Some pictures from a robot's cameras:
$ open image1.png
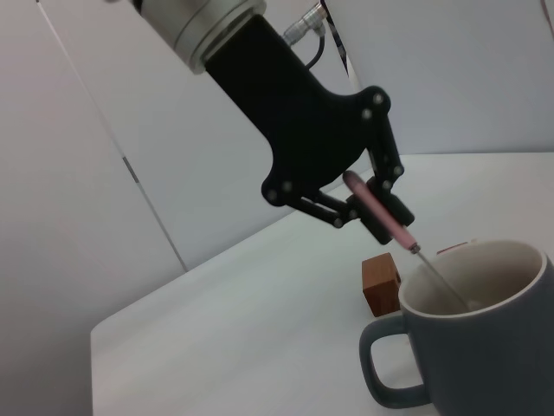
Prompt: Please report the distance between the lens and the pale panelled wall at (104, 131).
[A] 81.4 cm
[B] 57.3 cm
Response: A

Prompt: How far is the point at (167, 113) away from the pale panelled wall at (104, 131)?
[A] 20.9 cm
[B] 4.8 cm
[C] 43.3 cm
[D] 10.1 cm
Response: D

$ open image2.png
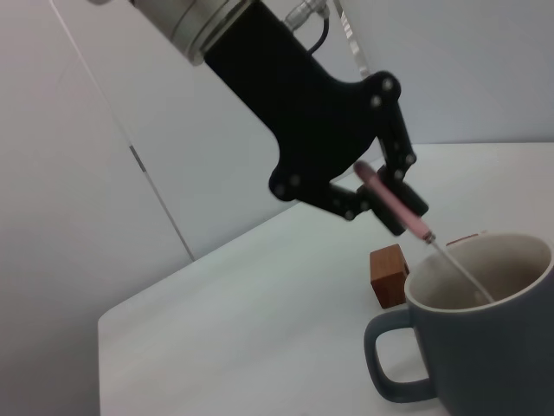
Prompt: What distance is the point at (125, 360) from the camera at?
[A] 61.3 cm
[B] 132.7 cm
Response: A

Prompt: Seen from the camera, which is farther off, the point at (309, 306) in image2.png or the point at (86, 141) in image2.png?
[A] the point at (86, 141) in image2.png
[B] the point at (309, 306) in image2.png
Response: A

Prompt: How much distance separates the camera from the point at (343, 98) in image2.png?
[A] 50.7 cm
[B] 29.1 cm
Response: B

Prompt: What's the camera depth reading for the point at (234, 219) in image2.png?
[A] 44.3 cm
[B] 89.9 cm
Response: B

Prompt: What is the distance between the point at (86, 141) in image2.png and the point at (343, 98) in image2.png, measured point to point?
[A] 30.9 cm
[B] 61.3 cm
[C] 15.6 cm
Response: B

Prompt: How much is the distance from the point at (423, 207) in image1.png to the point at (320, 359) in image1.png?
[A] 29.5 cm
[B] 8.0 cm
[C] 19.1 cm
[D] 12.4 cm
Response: A

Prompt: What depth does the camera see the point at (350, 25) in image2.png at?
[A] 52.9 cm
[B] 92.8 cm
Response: B

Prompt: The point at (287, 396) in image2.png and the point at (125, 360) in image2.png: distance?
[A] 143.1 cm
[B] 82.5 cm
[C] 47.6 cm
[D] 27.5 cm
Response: D

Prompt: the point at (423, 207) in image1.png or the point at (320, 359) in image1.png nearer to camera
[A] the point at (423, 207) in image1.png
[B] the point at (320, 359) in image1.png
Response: B

